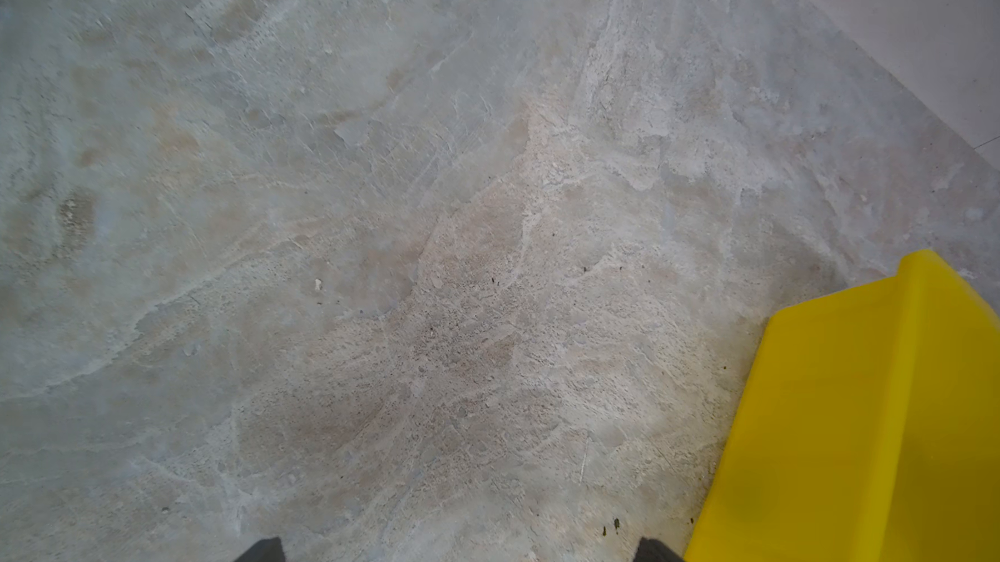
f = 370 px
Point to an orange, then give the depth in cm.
I don't see any orange in this image.
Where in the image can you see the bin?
x=868, y=451
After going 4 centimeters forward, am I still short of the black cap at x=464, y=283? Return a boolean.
I don't see a black cap.
